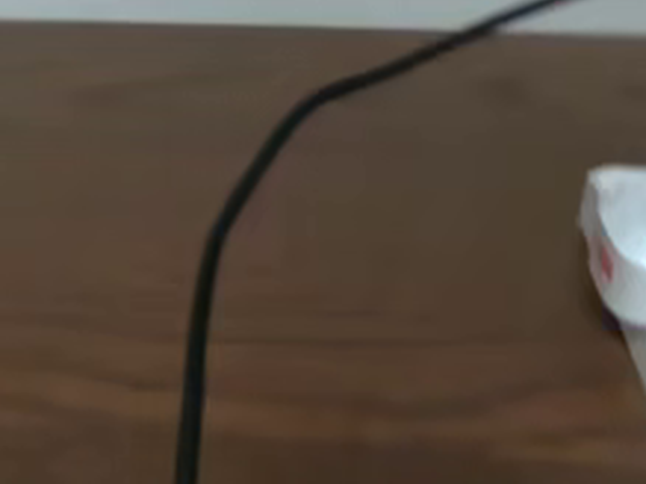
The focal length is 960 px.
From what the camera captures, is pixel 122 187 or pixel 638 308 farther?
pixel 122 187

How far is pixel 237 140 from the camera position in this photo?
0.497 meters

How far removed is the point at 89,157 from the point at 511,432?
251mm

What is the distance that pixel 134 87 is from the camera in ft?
1.790

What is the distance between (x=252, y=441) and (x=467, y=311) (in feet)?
0.356

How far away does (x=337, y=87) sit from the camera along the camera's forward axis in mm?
551

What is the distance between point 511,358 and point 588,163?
0.155m

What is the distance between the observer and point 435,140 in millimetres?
502

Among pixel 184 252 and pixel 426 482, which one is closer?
pixel 426 482

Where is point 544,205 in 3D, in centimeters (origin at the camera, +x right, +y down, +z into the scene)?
(10.0, -1.8, 45.6)

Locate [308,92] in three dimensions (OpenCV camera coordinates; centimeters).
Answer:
(-0.9, -8.5, 54.3)

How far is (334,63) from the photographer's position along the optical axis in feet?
1.882

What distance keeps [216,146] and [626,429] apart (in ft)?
0.793

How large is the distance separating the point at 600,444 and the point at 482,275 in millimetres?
94

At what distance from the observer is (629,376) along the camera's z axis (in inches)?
14.41

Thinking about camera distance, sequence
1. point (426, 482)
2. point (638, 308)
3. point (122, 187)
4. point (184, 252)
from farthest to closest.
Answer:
1. point (122, 187)
2. point (184, 252)
3. point (638, 308)
4. point (426, 482)

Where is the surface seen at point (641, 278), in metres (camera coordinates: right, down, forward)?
(0.106, 0.011, 0.338)

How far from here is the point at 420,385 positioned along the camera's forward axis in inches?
14.09

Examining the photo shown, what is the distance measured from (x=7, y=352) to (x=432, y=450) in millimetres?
160

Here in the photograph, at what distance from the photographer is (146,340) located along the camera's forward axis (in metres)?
0.370

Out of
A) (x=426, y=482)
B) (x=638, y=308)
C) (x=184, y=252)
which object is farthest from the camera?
(x=184, y=252)

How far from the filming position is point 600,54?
0.593 meters

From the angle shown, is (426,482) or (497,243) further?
(497,243)
